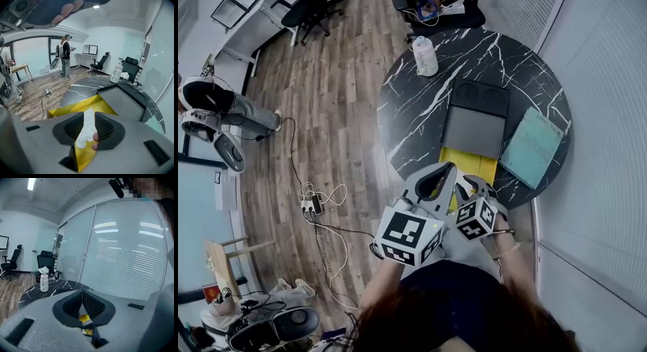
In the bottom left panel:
Q1. In this image, is the point at 109,288 over 140 centimetres away from the camera? Answer yes or no.
A1. No

Q2. Please report the distance between the lens and the point at 87,253. Round it. Reply in plain English.
A2. Roughly 83 centimetres from the viewpoint.

Q3. how about the point at 56,269, is it farther than 300 centimetres from the camera
Answer yes or no.
A3. No

Q4. Roughly how much farther back than the point at 114,231 is the point at 86,253? Round it. Reply in plain English.
A4. 24 centimetres farther.

